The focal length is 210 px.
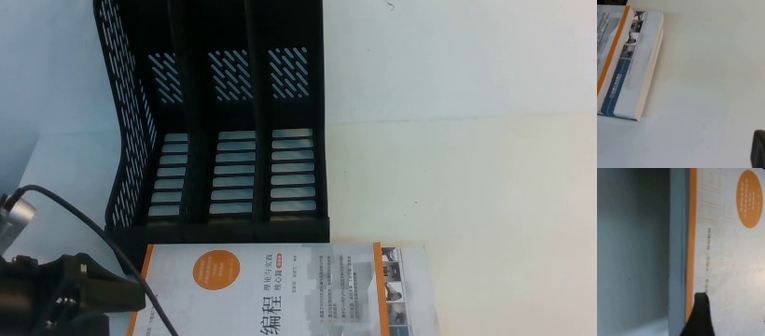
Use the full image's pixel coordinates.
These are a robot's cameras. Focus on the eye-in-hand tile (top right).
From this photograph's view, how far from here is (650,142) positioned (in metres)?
0.34

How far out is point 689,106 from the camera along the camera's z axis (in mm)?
351

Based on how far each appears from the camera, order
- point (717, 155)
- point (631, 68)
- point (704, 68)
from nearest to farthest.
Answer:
1. point (717, 155)
2. point (631, 68)
3. point (704, 68)

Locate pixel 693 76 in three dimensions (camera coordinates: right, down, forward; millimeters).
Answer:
(22, -13, 373)

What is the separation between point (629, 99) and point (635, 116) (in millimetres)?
26

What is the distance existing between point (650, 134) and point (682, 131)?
0.05 meters

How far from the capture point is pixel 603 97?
0.33 meters

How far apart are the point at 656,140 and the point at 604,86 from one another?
117 millimetres

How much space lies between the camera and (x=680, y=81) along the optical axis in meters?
0.37

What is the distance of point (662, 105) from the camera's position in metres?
0.36

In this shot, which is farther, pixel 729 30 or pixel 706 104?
pixel 729 30

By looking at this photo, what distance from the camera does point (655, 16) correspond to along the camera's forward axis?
0.38 m

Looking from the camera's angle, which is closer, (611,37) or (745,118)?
(745,118)

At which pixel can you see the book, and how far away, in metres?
(614, 63), 0.347 metres

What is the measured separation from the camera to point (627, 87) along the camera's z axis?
331mm

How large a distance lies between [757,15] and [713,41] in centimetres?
9.8

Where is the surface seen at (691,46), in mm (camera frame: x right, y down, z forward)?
(19, -70, 400)

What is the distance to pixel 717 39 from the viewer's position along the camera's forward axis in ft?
1.31
